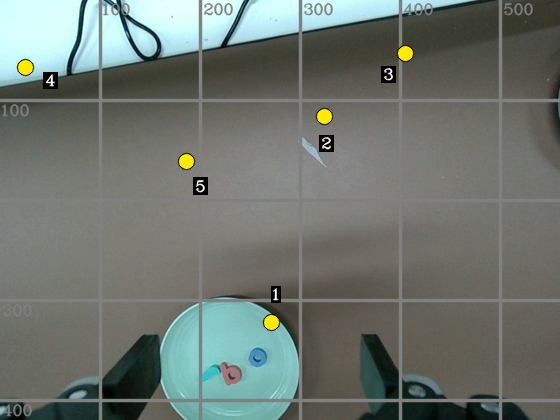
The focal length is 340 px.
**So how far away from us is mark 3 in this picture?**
It's 458 mm away.

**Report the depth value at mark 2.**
About 470 mm from the camera.

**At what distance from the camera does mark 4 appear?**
Roughly 505 mm.

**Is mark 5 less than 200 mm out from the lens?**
no

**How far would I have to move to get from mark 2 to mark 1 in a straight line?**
296 mm or so.

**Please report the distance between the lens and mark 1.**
Mark 1 sits about 474 mm away.

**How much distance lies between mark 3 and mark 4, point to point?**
I get 556 mm.

